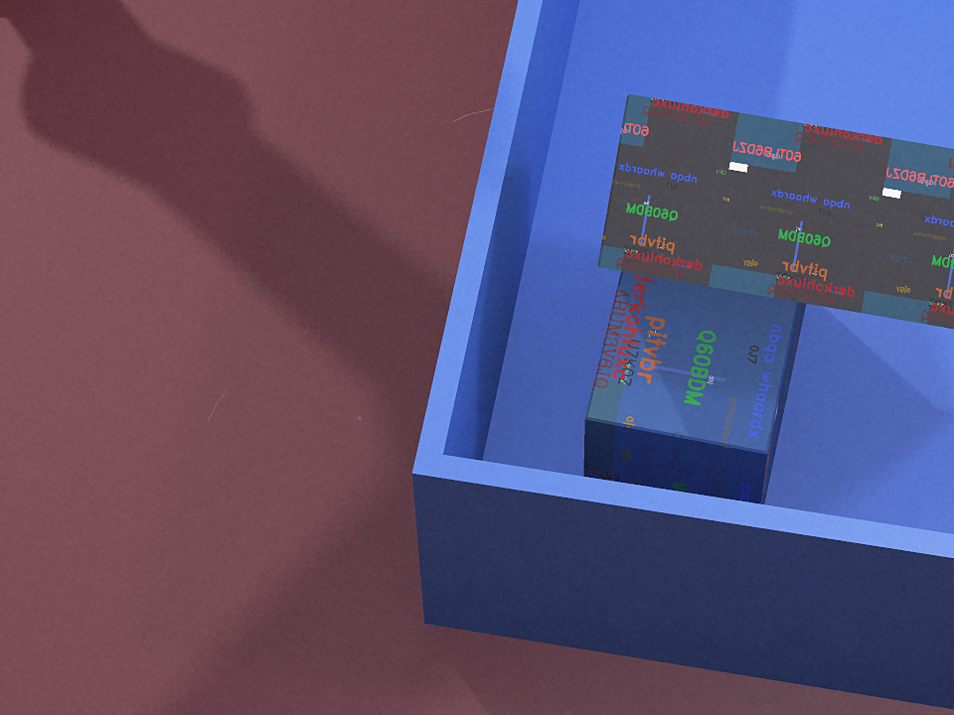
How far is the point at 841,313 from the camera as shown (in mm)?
1206

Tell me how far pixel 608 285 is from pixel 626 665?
164 millimetres

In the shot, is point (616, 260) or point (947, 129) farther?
point (947, 129)

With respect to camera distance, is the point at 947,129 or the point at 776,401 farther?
the point at 947,129

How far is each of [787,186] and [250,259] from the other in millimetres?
266

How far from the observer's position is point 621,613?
1.105 meters

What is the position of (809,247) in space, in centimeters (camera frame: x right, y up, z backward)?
(11.5, 3.8, -105.1)

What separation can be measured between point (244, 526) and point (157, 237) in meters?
0.138

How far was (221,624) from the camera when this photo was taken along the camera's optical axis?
1146 mm

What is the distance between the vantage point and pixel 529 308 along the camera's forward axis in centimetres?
121.0

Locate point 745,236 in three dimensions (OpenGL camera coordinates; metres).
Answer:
(0.093, 0.042, -1.053)

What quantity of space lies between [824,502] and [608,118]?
0.196m

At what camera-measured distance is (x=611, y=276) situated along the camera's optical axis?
3.992 feet

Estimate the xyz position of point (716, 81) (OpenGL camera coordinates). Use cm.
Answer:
(9.9, 11.4, -126.3)

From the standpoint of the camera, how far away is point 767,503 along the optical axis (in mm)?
1164

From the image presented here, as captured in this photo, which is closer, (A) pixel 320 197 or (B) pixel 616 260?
(B) pixel 616 260

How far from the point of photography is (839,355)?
1.196 metres

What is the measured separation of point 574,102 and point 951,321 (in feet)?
0.858

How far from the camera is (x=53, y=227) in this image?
4.060 feet

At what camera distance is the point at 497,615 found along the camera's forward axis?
1.126 m

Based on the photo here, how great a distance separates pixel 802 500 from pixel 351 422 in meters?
0.178
